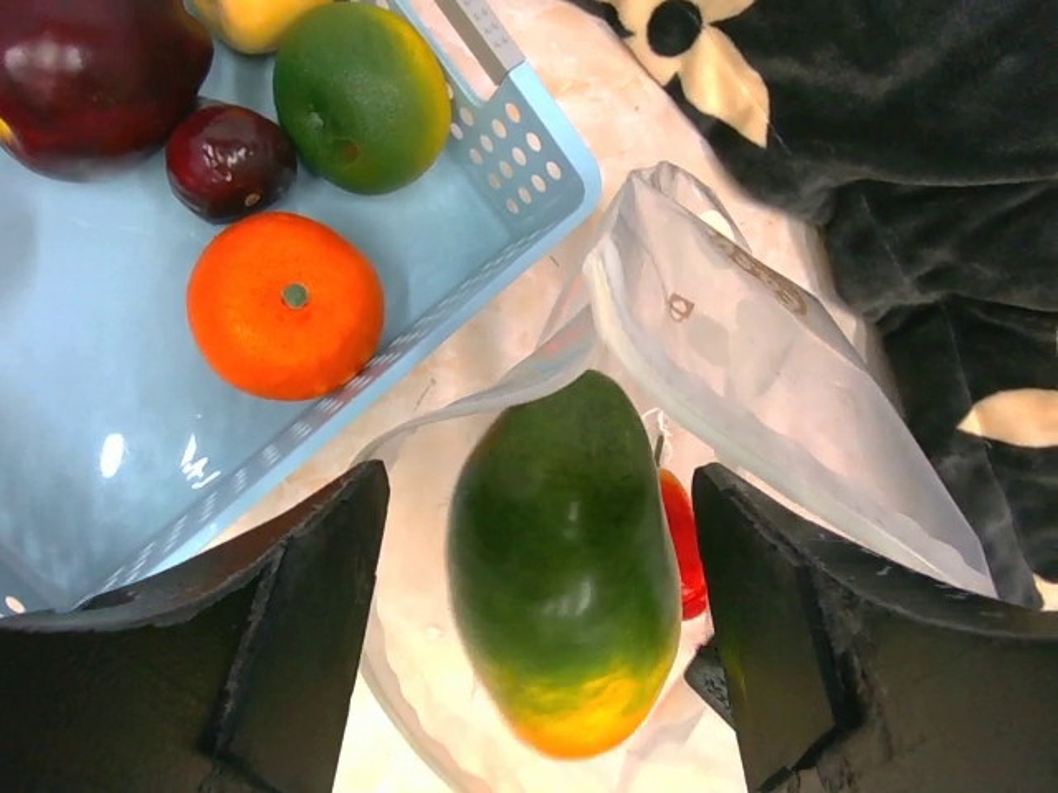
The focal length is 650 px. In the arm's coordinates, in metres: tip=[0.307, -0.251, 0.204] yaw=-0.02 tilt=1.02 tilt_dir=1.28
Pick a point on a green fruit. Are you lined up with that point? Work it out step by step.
Green fruit: pixel (564, 577)
Spot straight below the gripper: (541, 480)
Offset right in the picture ≈ 0.000 m
Offset up in the picture ≈ -0.020 m
Picture right, in the arm's axes = (cos(yaw), sin(yaw)) = (cos(-0.02), sin(-0.02)) = (1.000, -0.020)
Picture up, in the arm's axes = (-sin(yaw), cos(yaw)) = (0.020, 1.000)
Move = offset right × picture right + offset up × picture up = 0.000 × (1.000, -0.020) + (-0.020) × (0.020, 1.000) = (0.000, -0.020) m
New position = tip + move = (0.307, -0.251) + (0.000, -0.020) = (0.307, -0.271) m
Length of the move = √(0.000² + (-0.020)²) = 0.02000 m
Lined up (within 0.02 m)? 0.02000 ≥ 0.02, so no
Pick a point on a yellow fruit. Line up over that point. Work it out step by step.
Yellow fruit: pixel (252, 25)
Spot straight below the gripper: (541, 480)
Offset right in the picture ≈ -0.073 m
Offset up in the picture ≈ 0.184 m
Picture right, in the arm's axes = (cos(yaw), sin(yaw)) = (cos(-0.02), sin(-0.02)) = (1.000, -0.020)
Picture up, in the arm's axes = (-sin(yaw), cos(yaw)) = (0.020, 1.000)
Move = offset right × picture right + offset up × picture up = -0.073 × (1.000, -0.020) + 0.184 × (0.020, 1.000) = (-0.069, 0.185) m
New position = tip + move = (0.307, -0.251) + (-0.069, 0.185) = (0.238, -0.066) m
Length of the move = √((-0.069)² + 0.185²) = 0.197 m
Lined up already (within 0.02 m)? 0.197 ≥ 0.02, so no
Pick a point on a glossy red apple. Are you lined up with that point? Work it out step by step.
Glossy red apple: pixel (228, 157)
Spot straight below the gripper: (541, 480)
Offset right in the picture ≈ -0.079 m
Offset up in the picture ≈ 0.124 m
Picture right, in the arm's axes = (cos(yaw), sin(yaw)) = (cos(-0.02), sin(-0.02)) = (1.000, -0.020)
Picture up, in the arm's axes = (-sin(yaw), cos(yaw)) = (0.020, 1.000)
Move = offset right × picture right + offset up × picture up = -0.079 × (1.000, -0.020) + 0.124 × (0.020, 1.000) = (-0.077, 0.126) m
New position = tip + move = (0.307, -0.251) + (-0.077, 0.126) = (0.230, -0.125) m
Length of the move = √((-0.077)² + 0.126²) = 0.148 m
Lined up (within 0.02 m)? 0.148 ≥ 0.02, so no
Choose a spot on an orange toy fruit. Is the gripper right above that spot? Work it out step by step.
Orange toy fruit: pixel (285, 298)
Spot straight below the gripper: (541, 480)
Offset right in the picture ≈ -0.055 m
Offset up in the picture ≈ 0.067 m
Picture right, in the arm's axes = (cos(yaw), sin(yaw)) = (cos(-0.02), sin(-0.02)) = (1.000, -0.020)
Picture up, in the arm's axes = (-sin(yaw), cos(yaw)) = (0.020, 1.000)
Move = offset right × picture right + offset up × picture up = -0.055 × (1.000, -0.020) + 0.067 × (0.020, 1.000) = (-0.054, 0.068) m
New position = tip + move = (0.307, -0.251) + (-0.054, 0.068) = (0.253, -0.183) m
Length of the move = √((-0.054)² + 0.068²) = 0.087 m
Lined up (within 0.02 m)? 0.087 ≥ 0.02, so no
